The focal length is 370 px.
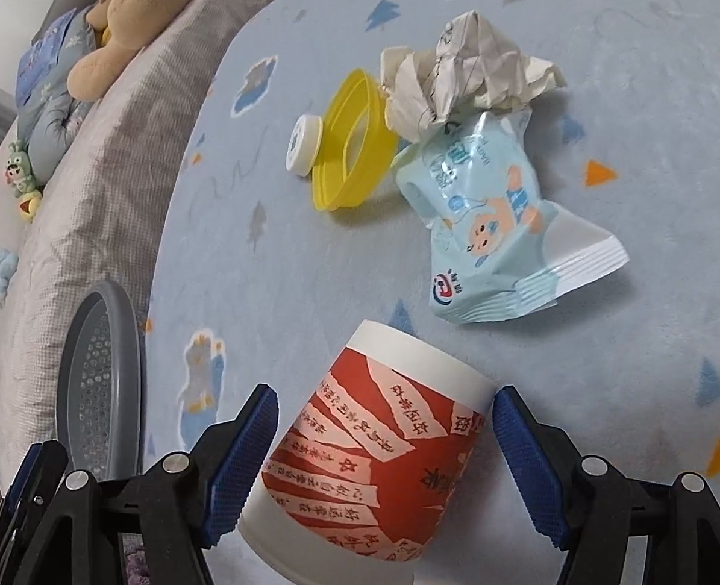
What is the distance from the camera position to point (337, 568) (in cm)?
8.3

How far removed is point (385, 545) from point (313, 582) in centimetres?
2.4

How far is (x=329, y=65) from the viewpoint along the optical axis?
26.6cm

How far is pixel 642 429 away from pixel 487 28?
6.17 inches

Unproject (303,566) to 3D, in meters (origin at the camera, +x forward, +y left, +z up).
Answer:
(0.083, 0.017, -0.077)

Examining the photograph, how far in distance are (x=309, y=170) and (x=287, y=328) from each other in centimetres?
9.6

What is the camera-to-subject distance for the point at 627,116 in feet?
0.428

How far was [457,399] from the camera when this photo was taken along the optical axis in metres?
0.101

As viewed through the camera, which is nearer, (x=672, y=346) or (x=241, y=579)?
(x=672, y=346)

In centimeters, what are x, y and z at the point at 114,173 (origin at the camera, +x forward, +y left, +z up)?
(52.5, 43.7, 20.9)

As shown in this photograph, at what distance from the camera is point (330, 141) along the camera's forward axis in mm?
210

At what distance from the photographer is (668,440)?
9.1 cm

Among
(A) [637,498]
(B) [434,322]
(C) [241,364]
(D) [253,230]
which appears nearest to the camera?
(A) [637,498]

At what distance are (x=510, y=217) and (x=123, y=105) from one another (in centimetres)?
75.0

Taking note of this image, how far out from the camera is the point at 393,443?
0.314 feet

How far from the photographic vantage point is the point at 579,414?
0.114 meters

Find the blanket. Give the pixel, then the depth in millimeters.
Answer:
(656, 91), 123 millimeters

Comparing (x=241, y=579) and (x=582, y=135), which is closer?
(x=582, y=135)
